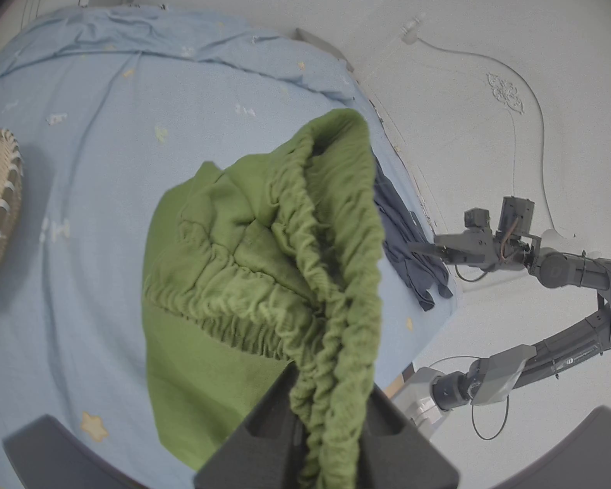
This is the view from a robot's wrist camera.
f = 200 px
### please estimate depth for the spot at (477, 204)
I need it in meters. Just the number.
0.623

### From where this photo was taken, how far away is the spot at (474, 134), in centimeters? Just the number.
58.4

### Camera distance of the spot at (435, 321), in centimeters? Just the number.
51.1

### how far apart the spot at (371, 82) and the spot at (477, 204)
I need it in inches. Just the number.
36.0

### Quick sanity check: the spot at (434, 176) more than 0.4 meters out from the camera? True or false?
true

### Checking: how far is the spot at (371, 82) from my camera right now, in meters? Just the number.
0.958

